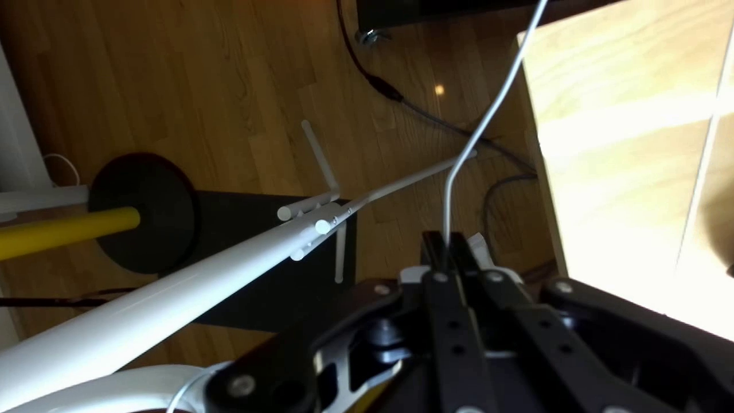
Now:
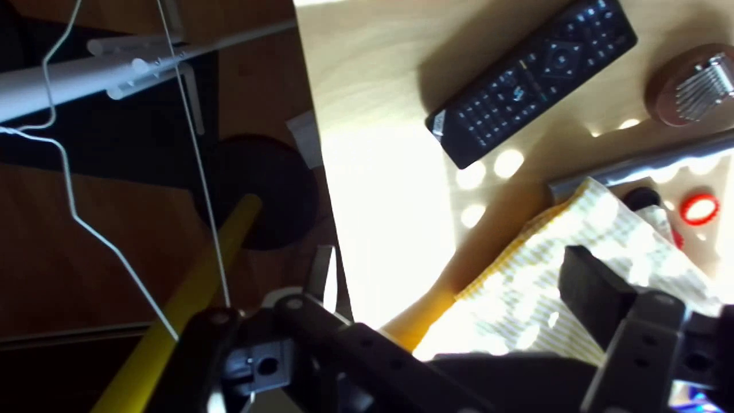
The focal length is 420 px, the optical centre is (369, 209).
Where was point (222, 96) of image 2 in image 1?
[360, 244]
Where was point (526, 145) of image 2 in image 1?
out of view
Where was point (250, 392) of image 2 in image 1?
on the gripper
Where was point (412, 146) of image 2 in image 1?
[703, 304]
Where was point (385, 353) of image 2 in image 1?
on the gripper
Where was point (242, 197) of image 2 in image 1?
hidden
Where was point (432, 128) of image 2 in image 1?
out of view
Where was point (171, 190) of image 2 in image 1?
hidden
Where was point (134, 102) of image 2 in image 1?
hidden
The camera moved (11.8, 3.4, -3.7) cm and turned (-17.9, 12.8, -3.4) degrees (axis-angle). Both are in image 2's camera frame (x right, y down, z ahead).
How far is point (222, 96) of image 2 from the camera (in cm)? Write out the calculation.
In image 1: (360, 244)
Lens distortion: small
Without the rotation = (360, 244) rotated by (17.9, -12.8, 3.4) degrees = (264, 106)
Disparity in x = 264 - 222 = 42 px
Pixels from centre = 264 - 369 = -105 px
Depth = (focal length × move right - pixels from centre × move ahead) / disparity = (420 × 11.8 - (-105) × (-3.7)) / 42 = (4956 - 388.5) / 42 = 4567.5 / 42 = 108.8 cm
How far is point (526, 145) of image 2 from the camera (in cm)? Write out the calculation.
In image 1: out of view, so can't triangulate
Depth ≈ 37.1 cm
